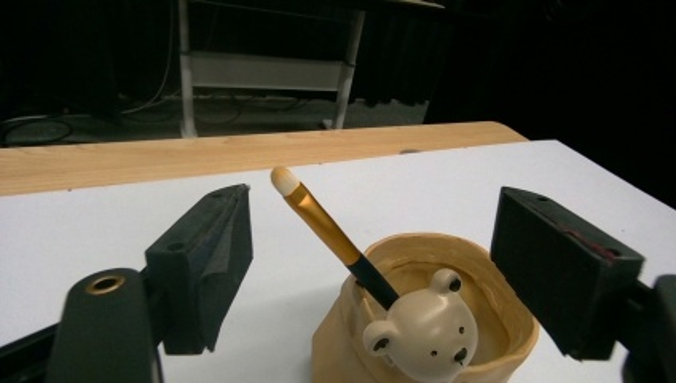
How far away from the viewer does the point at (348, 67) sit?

Roughly 1669 millimetres.

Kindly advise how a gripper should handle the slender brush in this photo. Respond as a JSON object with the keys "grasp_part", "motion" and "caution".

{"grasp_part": "the exposed handle or the gold-coloured section below the tip", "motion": "close gently, then draw it out along its tilted axis", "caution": "avoid crushing the pale tip or knocking the bear's head and the container"}

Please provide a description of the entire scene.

A tan, bear-themed container holding a brush with a pale tip stands on a white surface, with dark gripper fingers on either side. A strip of light wood runs along the far side of the white surface. Behind it, a dim background contains a pale metal frame and some cables on the floor.

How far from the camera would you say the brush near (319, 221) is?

The depth is 102 millimetres.

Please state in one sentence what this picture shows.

The picture shows a tan container decorated with a bear's head, holding a small brush, on a white surface between two dark gripper fingers.

